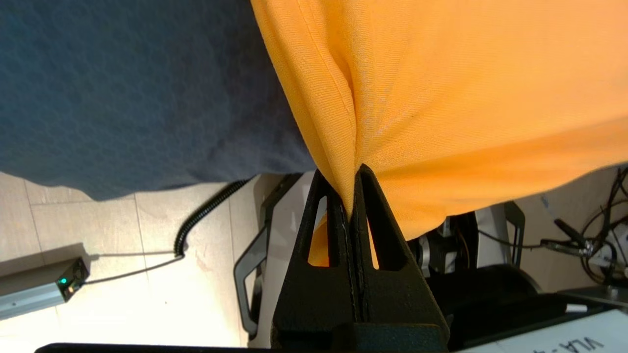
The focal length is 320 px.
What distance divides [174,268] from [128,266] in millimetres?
102

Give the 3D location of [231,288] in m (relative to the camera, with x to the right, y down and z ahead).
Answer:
(-0.217, 0.275, 0.817)

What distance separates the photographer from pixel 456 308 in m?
0.350

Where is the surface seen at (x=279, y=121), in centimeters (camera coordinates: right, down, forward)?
(-2.0, -3.3, 17.3)

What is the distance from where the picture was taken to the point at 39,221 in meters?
0.674

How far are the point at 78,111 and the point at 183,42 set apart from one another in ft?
0.201

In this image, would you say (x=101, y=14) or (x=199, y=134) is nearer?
(x=101, y=14)

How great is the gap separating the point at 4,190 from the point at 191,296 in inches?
17.68

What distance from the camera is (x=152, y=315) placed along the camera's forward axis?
0.784 metres

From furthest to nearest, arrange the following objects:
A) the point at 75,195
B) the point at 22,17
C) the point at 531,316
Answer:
the point at 75,195, the point at 531,316, the point at 22,17

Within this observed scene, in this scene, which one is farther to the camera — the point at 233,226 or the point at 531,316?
the point at 233,226

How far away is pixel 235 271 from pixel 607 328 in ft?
1.614

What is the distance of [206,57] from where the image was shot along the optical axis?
0.145 meters

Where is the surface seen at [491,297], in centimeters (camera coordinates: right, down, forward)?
(20.4, 13.5, 36.9)

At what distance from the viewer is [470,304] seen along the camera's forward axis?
353 millimetres

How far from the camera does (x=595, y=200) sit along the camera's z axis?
104.1 cm

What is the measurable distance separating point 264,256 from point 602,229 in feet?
3.878

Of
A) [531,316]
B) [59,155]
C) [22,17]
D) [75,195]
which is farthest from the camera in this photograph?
[75,195]

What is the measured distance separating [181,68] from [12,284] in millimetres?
779

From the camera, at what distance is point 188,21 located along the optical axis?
135mm

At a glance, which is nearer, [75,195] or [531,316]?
[531,316]

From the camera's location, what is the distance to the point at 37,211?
0.669 metres

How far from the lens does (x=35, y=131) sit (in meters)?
0.153
